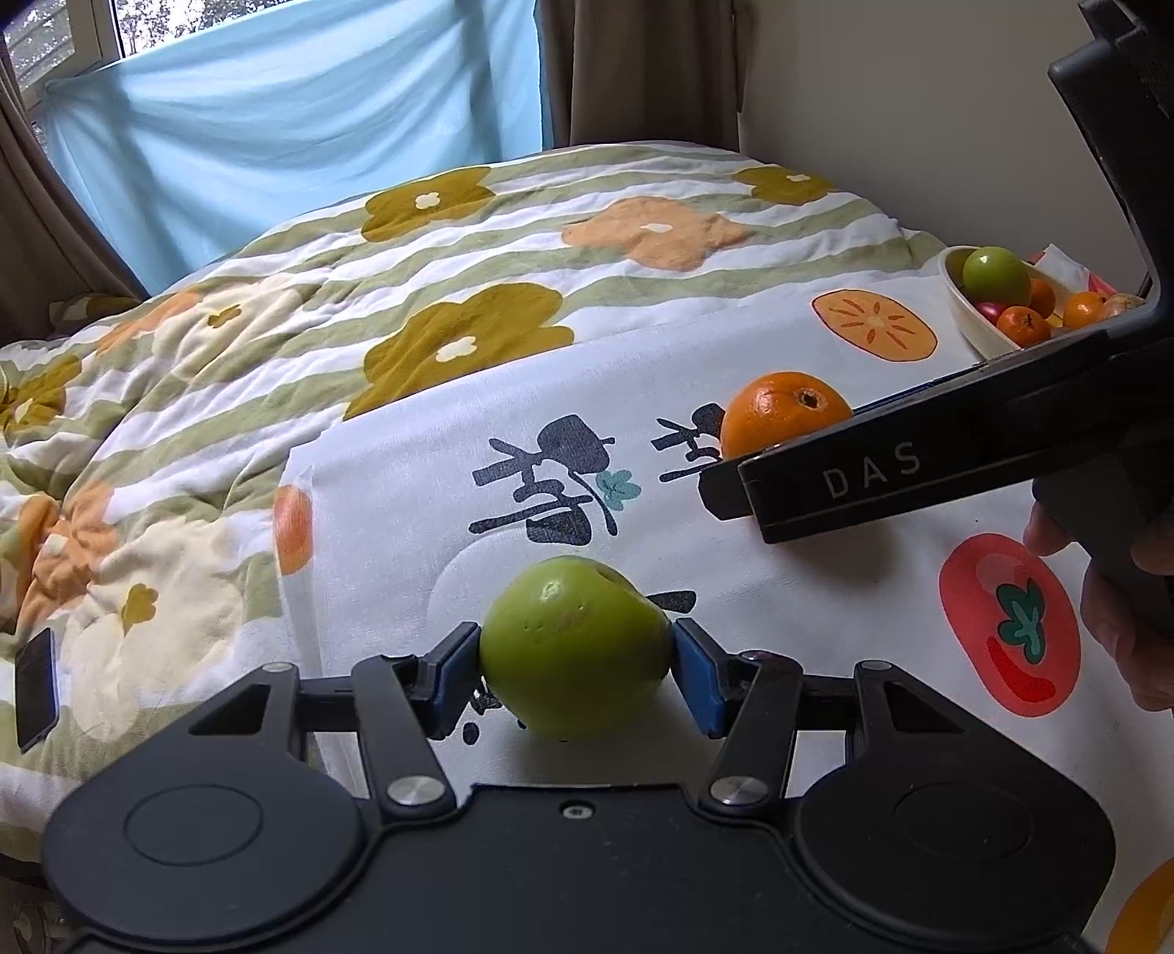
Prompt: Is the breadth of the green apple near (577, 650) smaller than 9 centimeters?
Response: yes

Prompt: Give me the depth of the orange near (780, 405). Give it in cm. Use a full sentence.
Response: The orange near (780, 405) appears at a camera distance of 18.8 centimeters.

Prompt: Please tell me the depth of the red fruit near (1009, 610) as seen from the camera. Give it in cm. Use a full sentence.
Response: From where the picture was taken, the red fruit near (1009, 610) is about 17.1 centimeters away.

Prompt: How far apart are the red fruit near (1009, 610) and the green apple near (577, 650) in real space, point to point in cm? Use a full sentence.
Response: The distance of the red fruit near (1009, 610) from the green apple near (577, 650) is about 18.4 centimeters.

